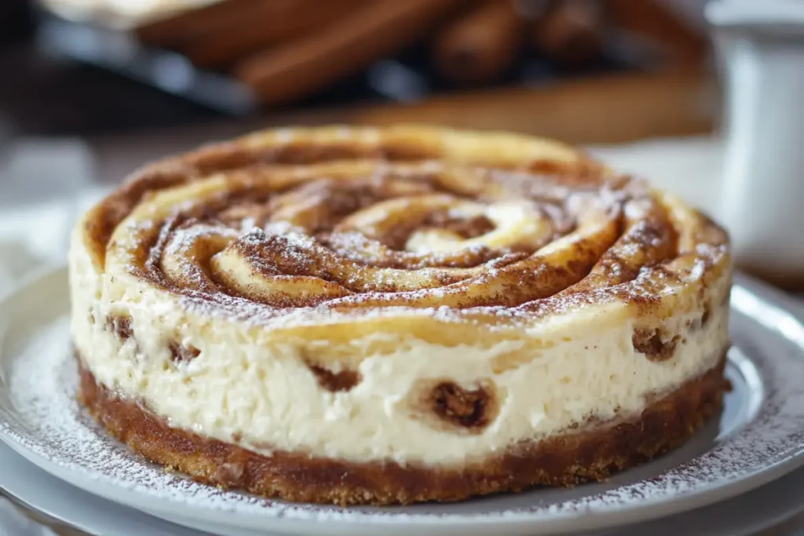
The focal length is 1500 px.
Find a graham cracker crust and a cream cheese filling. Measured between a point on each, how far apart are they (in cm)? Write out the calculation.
Graham cracker crust: pixel (411, 480), depth ≈ 45.0 cm
Cream cheese filling: pixel (389, 382), depth ≈ 44.3 cm
Offset across the image ≈ 3.1 cm
Depth offset = 45.0 − 44.3 = 0.7 cm
Distance = √(offset across the image² + depth offset²) = √(3.1² + 0.7²) = 3.2 cm
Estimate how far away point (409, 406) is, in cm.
44.5
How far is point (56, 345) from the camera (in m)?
0.559
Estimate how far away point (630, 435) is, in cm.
47.2
